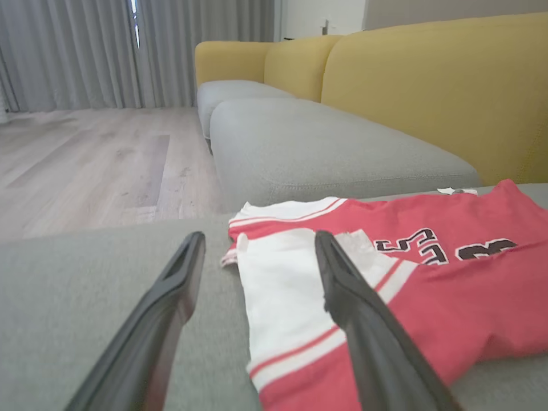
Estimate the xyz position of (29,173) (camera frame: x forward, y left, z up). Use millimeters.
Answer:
(1346, 1260, 170)

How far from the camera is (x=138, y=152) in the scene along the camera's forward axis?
1.704 metres

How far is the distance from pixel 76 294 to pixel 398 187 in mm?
561

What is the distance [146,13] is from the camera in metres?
2.818

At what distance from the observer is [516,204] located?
1.186 ft

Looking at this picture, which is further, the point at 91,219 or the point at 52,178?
the point at 52,178

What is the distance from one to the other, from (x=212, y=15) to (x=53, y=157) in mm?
2338

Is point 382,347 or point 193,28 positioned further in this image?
point 193,28

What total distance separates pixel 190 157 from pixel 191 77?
1.981m

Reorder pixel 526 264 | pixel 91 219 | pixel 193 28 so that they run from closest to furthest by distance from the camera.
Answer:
pixel 526 264
pixel 91 219
pixel 193 28

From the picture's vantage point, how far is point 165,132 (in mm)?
2175

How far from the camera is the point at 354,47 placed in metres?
1.239

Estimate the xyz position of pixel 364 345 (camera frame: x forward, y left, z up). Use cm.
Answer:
(6.7, -2.2, -3.4)

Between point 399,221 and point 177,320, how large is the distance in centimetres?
29.0

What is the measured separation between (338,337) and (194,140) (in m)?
2.008

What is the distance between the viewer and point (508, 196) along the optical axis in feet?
1.252

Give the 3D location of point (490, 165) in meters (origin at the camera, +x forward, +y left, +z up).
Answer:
(0.691, -0.522, 0.097)

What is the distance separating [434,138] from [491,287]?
749 millimetres

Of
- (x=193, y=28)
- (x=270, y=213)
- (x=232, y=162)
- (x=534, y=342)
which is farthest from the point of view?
(x=193, y=28)

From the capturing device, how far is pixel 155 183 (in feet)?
4.294

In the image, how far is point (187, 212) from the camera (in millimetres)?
1069

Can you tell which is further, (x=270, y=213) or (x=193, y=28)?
(x=193, y=28)

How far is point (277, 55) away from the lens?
2.168 meters
